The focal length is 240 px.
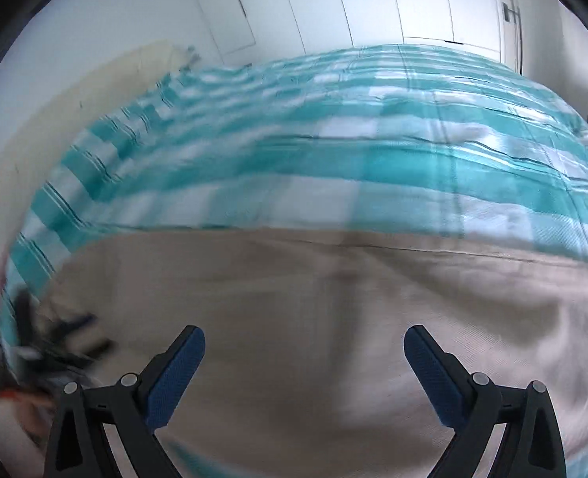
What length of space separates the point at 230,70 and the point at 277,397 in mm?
1429

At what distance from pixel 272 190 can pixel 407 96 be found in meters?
0.32

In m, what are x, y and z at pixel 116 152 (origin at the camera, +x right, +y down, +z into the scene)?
(-0.602, -0.305, 0.621)

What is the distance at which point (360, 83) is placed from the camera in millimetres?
449

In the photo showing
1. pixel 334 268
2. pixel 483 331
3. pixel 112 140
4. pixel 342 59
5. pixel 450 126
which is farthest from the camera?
pixel 342 59

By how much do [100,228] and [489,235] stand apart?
63.1cm

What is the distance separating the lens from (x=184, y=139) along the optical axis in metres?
0.54

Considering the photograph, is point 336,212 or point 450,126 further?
point 450,126

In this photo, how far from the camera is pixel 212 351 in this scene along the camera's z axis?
0.519ft

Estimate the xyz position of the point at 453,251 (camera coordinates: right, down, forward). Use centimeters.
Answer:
(12.1, 0.7, 15.6)

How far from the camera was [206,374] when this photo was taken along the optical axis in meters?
0.15

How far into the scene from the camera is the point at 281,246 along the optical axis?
206mm

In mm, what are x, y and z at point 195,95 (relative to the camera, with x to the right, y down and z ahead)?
(-452, -662, 898)

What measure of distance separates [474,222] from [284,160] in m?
0.22

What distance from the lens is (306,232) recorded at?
208 millimetres

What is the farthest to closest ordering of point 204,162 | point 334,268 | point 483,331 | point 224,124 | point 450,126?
point 224,124
point 204,162
point 450,126
point 334,268
point 483,331

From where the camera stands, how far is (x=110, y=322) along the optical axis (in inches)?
8.14

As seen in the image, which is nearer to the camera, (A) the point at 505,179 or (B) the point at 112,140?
(A) the point at 505,179

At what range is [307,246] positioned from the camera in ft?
0.65

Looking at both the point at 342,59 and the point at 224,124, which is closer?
the point at 224,124

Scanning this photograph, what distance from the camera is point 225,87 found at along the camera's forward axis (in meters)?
0.88

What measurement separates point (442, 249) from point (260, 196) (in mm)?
186

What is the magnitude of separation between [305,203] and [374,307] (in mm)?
121
